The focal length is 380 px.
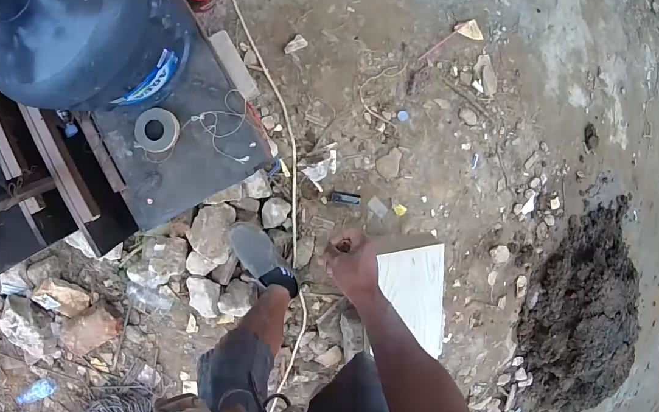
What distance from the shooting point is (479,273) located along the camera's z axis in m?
1.196

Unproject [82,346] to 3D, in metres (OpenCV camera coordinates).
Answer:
(-0.755, 0.474, 0.940)

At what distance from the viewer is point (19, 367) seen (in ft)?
3.022

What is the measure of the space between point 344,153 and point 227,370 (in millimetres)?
681

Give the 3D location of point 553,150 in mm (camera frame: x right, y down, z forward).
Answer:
(859, -183, 1210)

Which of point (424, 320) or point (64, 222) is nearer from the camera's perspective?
point (64, 222)

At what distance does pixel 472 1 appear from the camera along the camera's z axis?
41.78 inches

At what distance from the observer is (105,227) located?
70.7 centimetres

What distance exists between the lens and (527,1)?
3.590 feet

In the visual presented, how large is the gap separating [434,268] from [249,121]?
56.5cm

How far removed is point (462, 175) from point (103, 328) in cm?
120.3

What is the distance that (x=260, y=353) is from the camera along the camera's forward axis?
67.6 centimetres

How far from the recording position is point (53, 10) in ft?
0.935

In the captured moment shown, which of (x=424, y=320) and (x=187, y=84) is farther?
(x=424, y=320)

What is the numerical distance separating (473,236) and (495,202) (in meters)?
0.135

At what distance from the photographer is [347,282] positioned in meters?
0.549

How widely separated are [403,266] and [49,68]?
826 millimetres

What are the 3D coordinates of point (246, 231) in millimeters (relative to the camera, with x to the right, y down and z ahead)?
(-214, 67, 951)

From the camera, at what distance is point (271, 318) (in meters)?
0.823

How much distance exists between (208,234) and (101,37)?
716 mm
